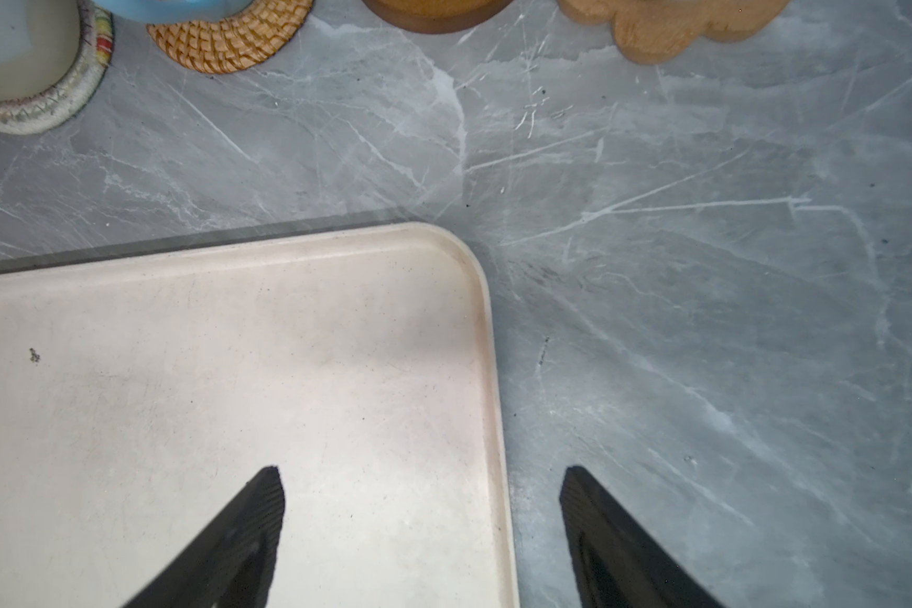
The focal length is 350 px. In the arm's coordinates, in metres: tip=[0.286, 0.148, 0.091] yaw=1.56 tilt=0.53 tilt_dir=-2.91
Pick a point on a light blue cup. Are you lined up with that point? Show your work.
Light blue cup: pixel (217, 1)
Spot straight below the gripper: (446, 403)
Error right in the image: about -0.107 m
Error up in the image: about 0.181 m
Image right, in the arm's axes = (cos(yaw), sin(yaw)) = (cos(1.56), sin(1.56)) = (0.011, 1.000)
Image up, in the arm's axes = (-sin(yaw), cos(yaw)) = (-1.000, 0.011)
Move = error right * image right + error up * image up = -0.107 * (0.011, 1.000) + 0.181 * (-1.000, 0.011) = (-0.182, -0.105) m
New position = tip + move = (0.286, 0.148) + (-0.182, -0.105) = (0.104, 0.043) m
Length of the move = sqrt((-0.182)^2 + (-0.105)^2) = 0.210 m
Lined up (within 0.02 m)? 0.210 >= 0.02, so no
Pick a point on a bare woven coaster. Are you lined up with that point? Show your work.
Bare woven coaster: pixel (228, 45)
Spot straight below the gripper: (446, 403)
Error right in the image: about -0.115 m
Error up in the image: about 0.174 m
Image right, in the arm's axes = (cos(yaw), sin(yaw)) = (cos(1.56), sin(1.56)) = (0.011, 1.000)
Image up, in the arm's axes = (-sin(yaw), cos(yaw)) = (-1.000, 0.011)
Move = error right * image right + error up * image up = -0.115 * (0.011, 1.000) + 0.174 * (-1.000, 0.011) = (-0.175, -0.113) m
New position = tip + move = (0.286, 0.148) + (-0.175, -0.113) = (0.111, 0.035) m
Length of the move = sqrt((-0.175)^2 + (-0.113)^2) = 0.208 m
Lined up (within 0.02 m)? 0.208 >= 0.02, so no
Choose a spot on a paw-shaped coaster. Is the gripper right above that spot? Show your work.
Paw-shaped coaster: pixel (654, 23)
Spot straight below the gripper: (446, 403)
Error right in the image: about 0.098 m
Error up in the image: about 0.166 m
Image right, in the arm's axes = (cos(yaw), sin(yaw)) = (cos(1.56), sin(1.56)) = (0.011, 1.000)
Image up, in the arm's axes = (-sin(yaw), cos(yaw)) = (-1.000, 0.011)
Move = error right * image right + error up * image up = 0.098 * (0.011, 1.000) + 0.166 * (-1.000, 0.011) = (-0.165, 0.100) m
New position = tip + move = (0.286, 0.148) + (-0.165, 0.100) = (0.121, 0.248) m
Length of the move = sqrt((-0.165)^2 + 0.100^2) = 0.193 m
Lined up (within 0.02 m)? 0.193 >= 0.02, so no
